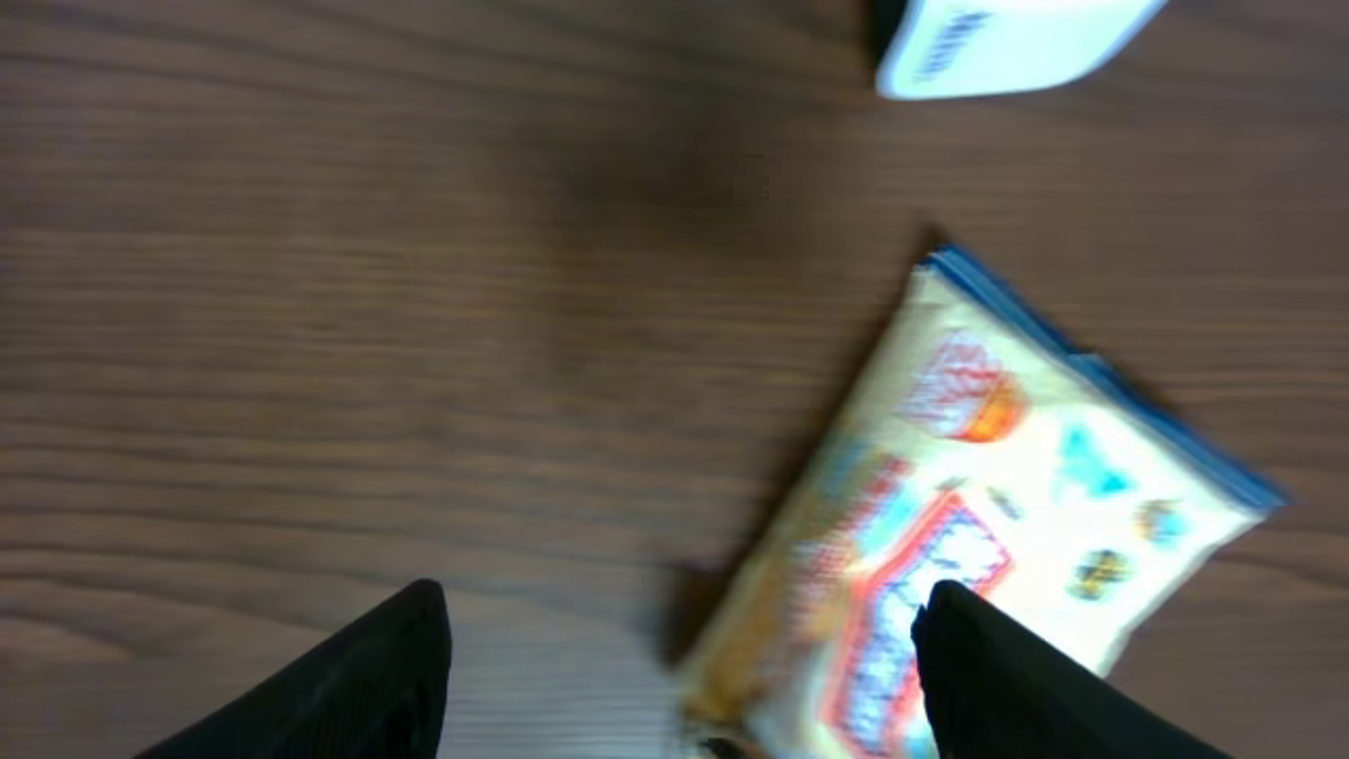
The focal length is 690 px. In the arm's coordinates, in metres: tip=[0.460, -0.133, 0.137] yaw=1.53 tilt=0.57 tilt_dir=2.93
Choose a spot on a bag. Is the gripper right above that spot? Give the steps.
Bag: at (1012, 526)
Where the gripper would land: (630, 522)
Gap right in the picture ≈ 0.119 m
Gap up in the picture ≈ 0.003 m
Picture right, in the arm's axes = (cos(yaw), sin(yaw)) = (cos(1.53), sin(1.53)) = (0.041, 0.999)
Picture up, in the arm's axes = (-sin(yaw), cos(yaw)) = (-0.999, 0.041)
Move = gap right × picture right + gap up × picture up = 0.119 × (0.041, 0.999) + 0.003 × (-0.999, 0.041) = (0.002, 0.119) m
Goal = tip + move = (0.460, -0.133) + (0.002, 0.119) = (0.462, -0.014) m
Length of the move = √(0.002² + 0.119²) = 0.119 m
Lined up (within 0.02 m)? 0.119 ≥ 0.02, so no
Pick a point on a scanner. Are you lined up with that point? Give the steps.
Scanner: at (1002, 43)
Where the gripper would land: (630, 522)
Gap right in the picture ≈ 0.109 m
Gap up in the picture ≈ 0.151 m
Picture right, in the arm's axes = (cos(yaw), sin(yaw)) = (cos(1.53), sin(1.53)) = (0.041, 0.999)
Picture up, in the arm's axes = (-sin(yaw), cos(yaw)) = (-0.999, 0.041)
Move = gap right × picture right + gap up × picture up = 0.109 × (0.041, 0.999) + 0.151 × (-0.999, 0.041) = (-0.146, 0.115) m
Goal = tip + move = (0.460, -0.133) + (-0.146, 0.115) = (0.314, -0.018) m
Length of the move = √((-0.146)² + 0.115²) = 0.186 m
Lined up (within 0.02 m)? 0.186 ≥ 0.02, so no
